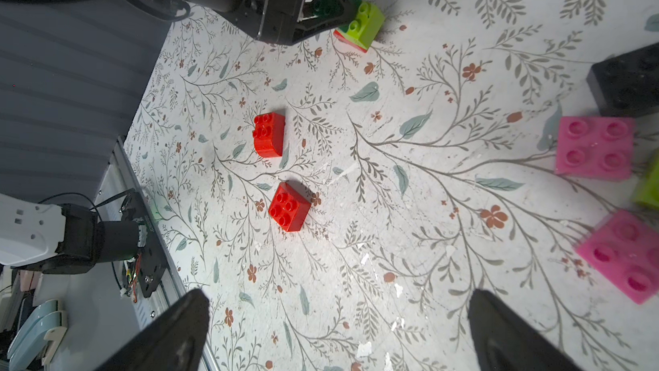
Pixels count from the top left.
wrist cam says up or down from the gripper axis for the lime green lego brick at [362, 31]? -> Up
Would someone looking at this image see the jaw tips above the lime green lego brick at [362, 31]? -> No
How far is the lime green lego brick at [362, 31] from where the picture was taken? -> 9.6 inches
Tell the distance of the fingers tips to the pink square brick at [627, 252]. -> 6.0 inches
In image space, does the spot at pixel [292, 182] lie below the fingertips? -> No
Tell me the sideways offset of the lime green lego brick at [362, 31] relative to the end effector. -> Right: 0.7 inches
